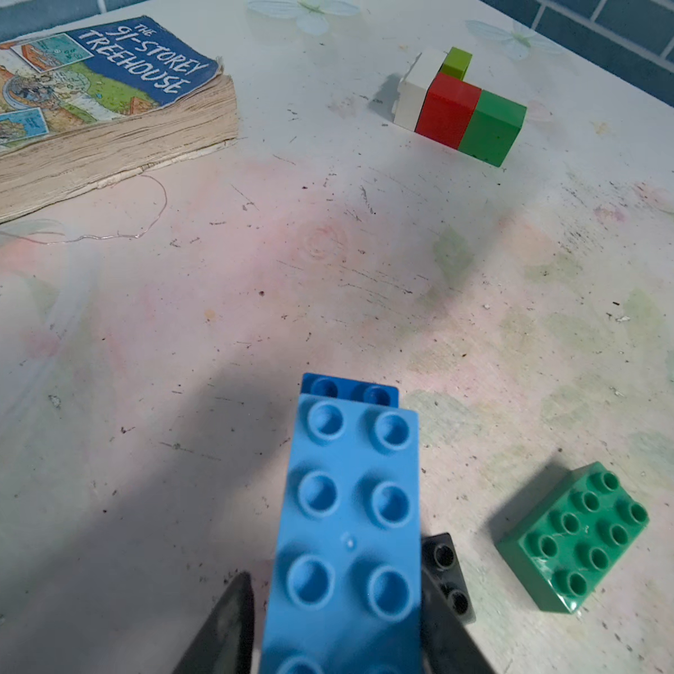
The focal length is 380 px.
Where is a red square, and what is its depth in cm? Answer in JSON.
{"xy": [452, 96], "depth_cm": 29.2}
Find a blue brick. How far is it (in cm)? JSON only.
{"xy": [344, 605], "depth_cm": 7.3}
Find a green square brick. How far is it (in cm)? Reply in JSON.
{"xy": [561, 551], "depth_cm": 16.6}
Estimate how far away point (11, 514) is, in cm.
15.8
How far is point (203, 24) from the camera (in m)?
0.348
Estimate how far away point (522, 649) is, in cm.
16.2
